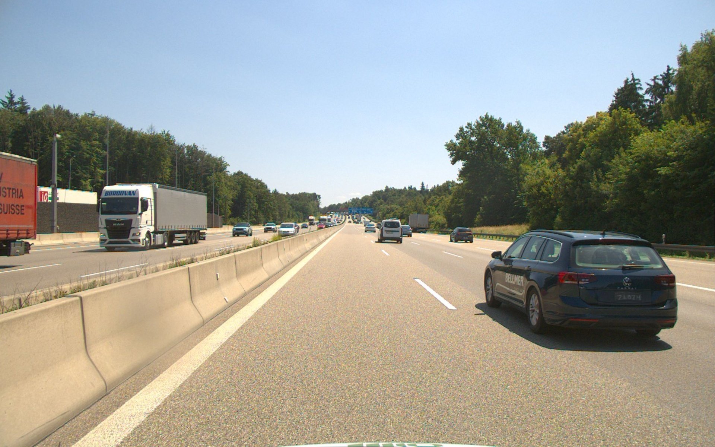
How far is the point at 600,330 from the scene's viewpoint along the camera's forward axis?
22.8ft

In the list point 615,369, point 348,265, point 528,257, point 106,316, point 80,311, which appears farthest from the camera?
point 348,265

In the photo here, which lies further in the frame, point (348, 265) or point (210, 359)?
point (348, 265)

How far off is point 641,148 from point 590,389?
153ft

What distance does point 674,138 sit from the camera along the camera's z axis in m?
44.4

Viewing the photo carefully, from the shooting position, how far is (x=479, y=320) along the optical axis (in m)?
9.66

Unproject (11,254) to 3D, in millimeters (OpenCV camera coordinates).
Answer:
(-13091, 1215, 22386)

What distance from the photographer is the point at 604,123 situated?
202ft

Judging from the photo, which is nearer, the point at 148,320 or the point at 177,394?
the point at 177,394

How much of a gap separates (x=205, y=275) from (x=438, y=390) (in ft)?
16.9

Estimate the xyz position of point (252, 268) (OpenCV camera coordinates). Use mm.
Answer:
(-2575, 1061, 13940)

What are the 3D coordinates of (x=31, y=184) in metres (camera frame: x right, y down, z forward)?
(-12.87, -1.30, 23.29)

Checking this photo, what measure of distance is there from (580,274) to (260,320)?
4644 mm

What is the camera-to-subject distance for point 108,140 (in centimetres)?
6596

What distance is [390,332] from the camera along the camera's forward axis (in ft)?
27.5

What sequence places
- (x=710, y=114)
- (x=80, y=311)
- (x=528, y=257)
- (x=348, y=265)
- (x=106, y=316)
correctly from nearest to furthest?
1. (x=80, y=311)
2. (x=106, y=316)
3. (x=528, y=257)
4. (x=348, y=265)
5. (x=710, y=114)

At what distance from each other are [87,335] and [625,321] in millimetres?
5331

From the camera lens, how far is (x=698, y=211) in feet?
144

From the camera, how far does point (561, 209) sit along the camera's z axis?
228 feet

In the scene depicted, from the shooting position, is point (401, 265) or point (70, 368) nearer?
point (70, 368)

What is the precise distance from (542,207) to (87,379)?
75969mm

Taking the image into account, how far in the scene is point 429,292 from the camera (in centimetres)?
1339

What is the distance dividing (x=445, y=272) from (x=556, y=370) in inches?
502
